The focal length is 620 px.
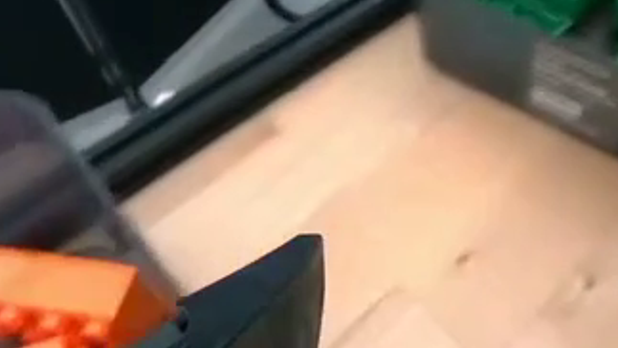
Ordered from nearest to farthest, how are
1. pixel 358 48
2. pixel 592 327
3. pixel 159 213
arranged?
pixel 592 327 < pixel 159 213 < pixel 358 48

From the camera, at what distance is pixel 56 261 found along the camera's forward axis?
0.776 ft

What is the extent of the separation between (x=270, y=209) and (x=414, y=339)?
3.37 inches

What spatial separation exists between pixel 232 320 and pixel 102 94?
1472 millimetres

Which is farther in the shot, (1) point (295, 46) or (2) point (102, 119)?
(2) point (102, 119)

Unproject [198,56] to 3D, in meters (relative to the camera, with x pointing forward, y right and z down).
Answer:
(1.519, -0.250, -0.275)

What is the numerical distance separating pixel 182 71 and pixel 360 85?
1.24m

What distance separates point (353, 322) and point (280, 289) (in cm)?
16.3

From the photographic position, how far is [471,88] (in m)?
0.30

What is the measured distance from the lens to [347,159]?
0.937 ft

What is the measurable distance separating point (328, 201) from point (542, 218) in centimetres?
9.2

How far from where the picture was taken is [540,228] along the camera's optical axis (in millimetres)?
248

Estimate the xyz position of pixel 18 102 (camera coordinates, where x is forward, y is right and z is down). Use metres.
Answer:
(0.216, -0.090, -0.023)

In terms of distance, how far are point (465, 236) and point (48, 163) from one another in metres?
0.15

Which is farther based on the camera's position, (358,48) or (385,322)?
(358,48)

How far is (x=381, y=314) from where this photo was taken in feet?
0.78

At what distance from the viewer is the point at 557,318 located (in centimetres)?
22.4

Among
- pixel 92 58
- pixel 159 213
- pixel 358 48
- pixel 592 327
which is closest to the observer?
pixel 592 327

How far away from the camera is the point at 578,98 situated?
247mm

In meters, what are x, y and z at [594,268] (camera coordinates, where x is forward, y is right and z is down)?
(0.233, 0.114, 0.038)

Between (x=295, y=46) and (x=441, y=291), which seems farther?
(x=295, y=46)

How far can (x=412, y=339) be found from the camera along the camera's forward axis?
0.756ft

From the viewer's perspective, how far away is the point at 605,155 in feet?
0.86
